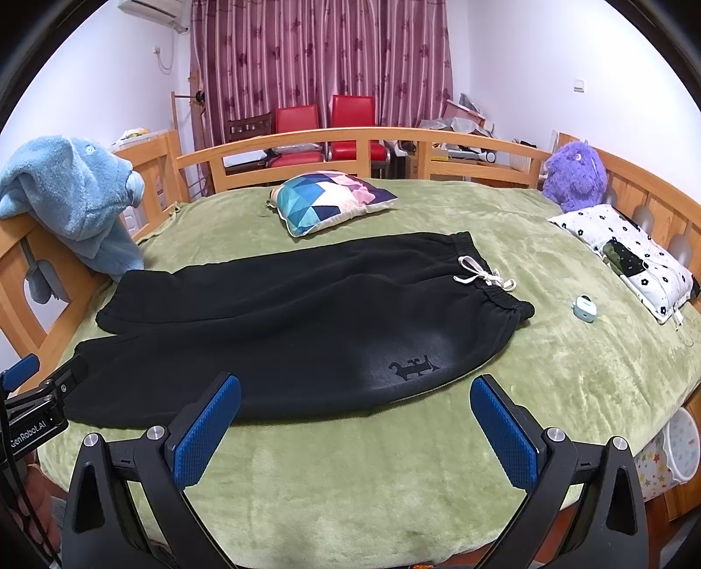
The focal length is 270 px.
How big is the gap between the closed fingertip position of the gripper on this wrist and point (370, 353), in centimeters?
26.5

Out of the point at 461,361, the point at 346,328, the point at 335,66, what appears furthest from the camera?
the point at 335,66

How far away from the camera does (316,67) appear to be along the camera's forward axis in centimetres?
164.6

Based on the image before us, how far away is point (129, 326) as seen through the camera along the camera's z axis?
43.5 centimetres

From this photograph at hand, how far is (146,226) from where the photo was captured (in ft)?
2.621

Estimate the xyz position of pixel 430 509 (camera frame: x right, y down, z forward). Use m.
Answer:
(0.081, 0.230, 0.220)

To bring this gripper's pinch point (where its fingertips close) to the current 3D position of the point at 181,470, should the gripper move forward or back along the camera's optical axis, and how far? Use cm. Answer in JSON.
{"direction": "back", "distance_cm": 7.2}

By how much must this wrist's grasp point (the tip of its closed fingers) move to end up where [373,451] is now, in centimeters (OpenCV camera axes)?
(2.0, 14.4, 15.2)

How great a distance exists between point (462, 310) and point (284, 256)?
0.406 metres

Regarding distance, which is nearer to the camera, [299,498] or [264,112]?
[299,498]

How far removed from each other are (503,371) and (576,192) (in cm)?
113.0

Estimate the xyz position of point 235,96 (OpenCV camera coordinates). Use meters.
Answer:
(-1.054, -1.767, 1.700)

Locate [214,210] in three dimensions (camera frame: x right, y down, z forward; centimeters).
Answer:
(-56.5, -35.0, 93.1)

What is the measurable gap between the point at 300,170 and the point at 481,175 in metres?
0.861

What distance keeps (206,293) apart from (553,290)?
30.63 inches

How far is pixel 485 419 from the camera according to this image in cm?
9.4

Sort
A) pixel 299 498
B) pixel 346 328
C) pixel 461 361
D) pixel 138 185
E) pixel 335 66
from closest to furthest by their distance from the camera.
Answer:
pixel 299 498 < pixel 461 361 < pixel 346 328 < pixel 138 185 < pixel 335 66

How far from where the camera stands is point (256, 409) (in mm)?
310

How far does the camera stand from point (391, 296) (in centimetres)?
44.2

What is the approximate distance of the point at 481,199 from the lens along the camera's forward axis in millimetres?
976

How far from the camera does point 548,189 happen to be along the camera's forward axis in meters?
1.058

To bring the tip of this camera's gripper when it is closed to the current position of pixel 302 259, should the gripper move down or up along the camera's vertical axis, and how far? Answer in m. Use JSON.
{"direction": "up", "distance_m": 0.124}

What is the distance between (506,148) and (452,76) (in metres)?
1.570

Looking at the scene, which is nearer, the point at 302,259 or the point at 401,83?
the point at 302,259

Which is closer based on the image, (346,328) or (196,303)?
(346,328)

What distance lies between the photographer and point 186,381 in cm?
34.3

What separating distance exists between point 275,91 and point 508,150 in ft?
6.294
